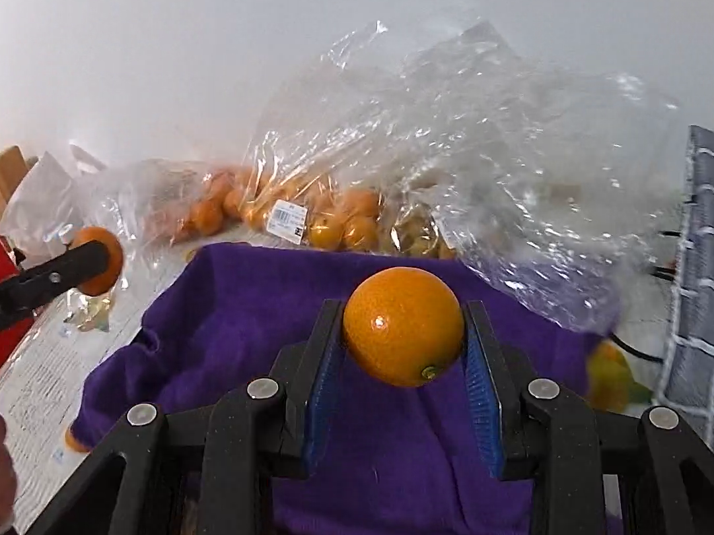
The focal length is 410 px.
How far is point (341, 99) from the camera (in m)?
0.40
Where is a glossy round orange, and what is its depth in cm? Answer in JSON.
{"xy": [403, 323], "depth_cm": 10.2}
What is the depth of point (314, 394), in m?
0.08
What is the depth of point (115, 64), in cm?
48.8
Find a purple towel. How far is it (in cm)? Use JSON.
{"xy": [400, 484], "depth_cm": 19.5}
